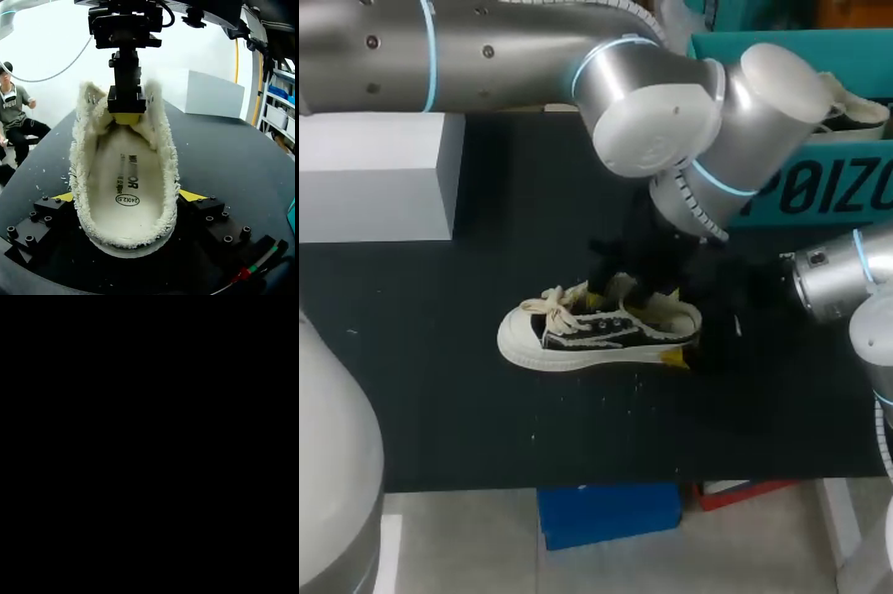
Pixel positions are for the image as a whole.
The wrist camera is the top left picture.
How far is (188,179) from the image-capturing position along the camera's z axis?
15.1 centimetres

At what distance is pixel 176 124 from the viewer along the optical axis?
0.30 meters

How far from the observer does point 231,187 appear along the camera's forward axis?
0.14 metres

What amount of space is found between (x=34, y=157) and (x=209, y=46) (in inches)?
83.09

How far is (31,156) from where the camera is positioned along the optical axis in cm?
15.4

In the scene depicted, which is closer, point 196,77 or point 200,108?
point 196,77

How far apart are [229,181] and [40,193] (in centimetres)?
23.6

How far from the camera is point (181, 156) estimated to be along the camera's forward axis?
0.19m

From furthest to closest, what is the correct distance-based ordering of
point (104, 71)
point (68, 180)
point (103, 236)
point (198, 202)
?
point (104, 71) → point (68, 180) → point (198, 202) → point (103, 236)

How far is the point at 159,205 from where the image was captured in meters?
0.09

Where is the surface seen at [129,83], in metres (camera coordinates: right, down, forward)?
(-0.018, -0.069, 0.127)

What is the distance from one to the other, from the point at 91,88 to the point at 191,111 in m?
0.36

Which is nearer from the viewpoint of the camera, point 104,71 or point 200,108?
point 200,108

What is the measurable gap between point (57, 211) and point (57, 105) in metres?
1.80

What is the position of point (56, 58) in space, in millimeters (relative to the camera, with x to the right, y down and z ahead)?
(-1068, -1102, 1009)

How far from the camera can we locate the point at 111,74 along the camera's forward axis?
4.354 ft

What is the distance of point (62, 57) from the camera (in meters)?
1.03
